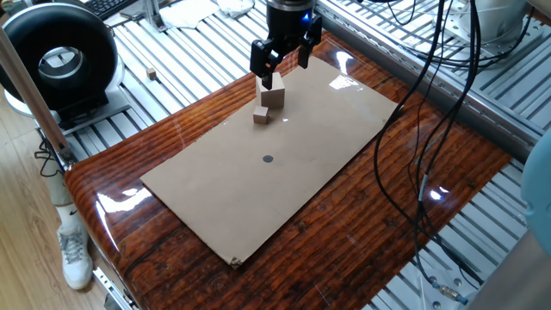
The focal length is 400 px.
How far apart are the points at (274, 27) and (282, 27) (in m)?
0.017
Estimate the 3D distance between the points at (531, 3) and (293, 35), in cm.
36.9
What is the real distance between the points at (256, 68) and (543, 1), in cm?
41.8
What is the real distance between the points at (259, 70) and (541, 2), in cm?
40.7
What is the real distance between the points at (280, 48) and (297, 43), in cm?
4.1
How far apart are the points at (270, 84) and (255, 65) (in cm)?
5.3
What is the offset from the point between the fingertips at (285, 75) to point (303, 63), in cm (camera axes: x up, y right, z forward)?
2.5, 3.5, 0.9
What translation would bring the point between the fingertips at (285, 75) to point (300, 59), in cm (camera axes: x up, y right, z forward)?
3.2, 2.8, 1.2
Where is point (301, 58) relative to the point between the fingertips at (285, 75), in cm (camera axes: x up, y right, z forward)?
3.2, 3.1, 0.7
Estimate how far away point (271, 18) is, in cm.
62.7
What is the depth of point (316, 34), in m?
0.712
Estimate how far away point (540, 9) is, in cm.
36.7
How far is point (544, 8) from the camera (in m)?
0.359
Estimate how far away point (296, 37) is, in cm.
67.5
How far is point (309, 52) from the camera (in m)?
0.734
